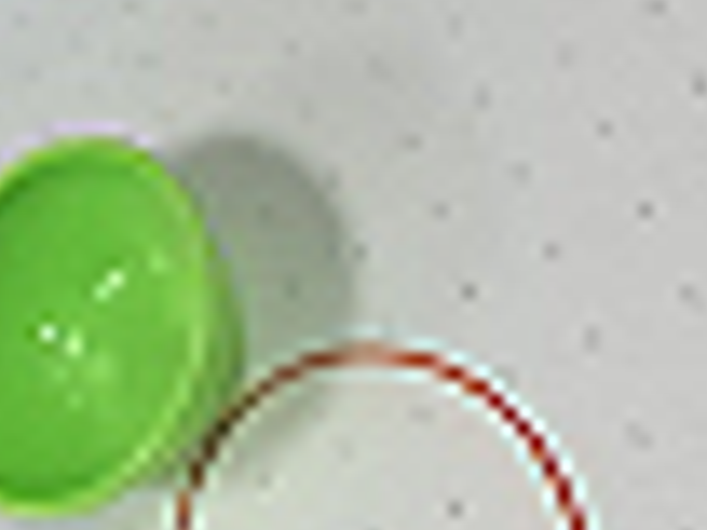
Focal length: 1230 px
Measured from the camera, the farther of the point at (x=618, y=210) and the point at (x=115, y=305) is the point at (x=115, y=305).
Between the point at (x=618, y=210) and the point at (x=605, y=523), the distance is 0.078m.
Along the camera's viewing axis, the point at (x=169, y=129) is 0.416m out.
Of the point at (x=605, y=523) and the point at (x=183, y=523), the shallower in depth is the point at (x=605, y=523).
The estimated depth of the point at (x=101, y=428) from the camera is 0.395m.
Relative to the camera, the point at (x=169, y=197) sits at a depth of 0.348m.
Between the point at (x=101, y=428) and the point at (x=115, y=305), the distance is 0.040m.
